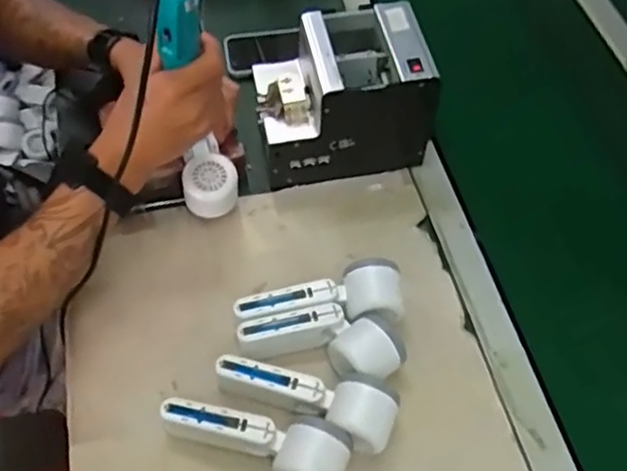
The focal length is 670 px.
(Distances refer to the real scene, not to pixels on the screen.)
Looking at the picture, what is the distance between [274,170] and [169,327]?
0.209m

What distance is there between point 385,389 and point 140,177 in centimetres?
30.2

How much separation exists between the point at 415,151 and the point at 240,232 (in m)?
0.219

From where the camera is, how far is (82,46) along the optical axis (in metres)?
0.798

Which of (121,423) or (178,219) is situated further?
(178,219)

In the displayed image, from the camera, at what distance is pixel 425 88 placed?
2.231 feet

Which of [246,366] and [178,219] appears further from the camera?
[178,219]

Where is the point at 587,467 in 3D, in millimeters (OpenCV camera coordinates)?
(253, 215, 619)

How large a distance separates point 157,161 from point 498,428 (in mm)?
408

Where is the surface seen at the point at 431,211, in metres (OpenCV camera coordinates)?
(0.133, -0.027, 0.754)

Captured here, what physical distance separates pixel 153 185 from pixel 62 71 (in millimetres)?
228

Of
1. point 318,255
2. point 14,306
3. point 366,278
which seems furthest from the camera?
point 318,255

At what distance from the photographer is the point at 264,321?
25.37 inches

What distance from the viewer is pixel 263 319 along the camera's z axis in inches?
25.41

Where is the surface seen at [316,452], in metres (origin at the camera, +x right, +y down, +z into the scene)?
(0.002, 0.182, 0.556)

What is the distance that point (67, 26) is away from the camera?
2.625ft

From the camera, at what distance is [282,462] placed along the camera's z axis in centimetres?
56.7

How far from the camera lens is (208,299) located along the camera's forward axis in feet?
2.248

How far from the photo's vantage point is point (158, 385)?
62.8 centimetres

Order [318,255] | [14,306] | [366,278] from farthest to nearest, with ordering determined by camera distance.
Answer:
[318,255], [366,278], [14,306]

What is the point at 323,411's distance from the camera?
59.8cm

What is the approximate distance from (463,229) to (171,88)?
36.2cm

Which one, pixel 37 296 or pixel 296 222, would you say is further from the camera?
pixel 296 222
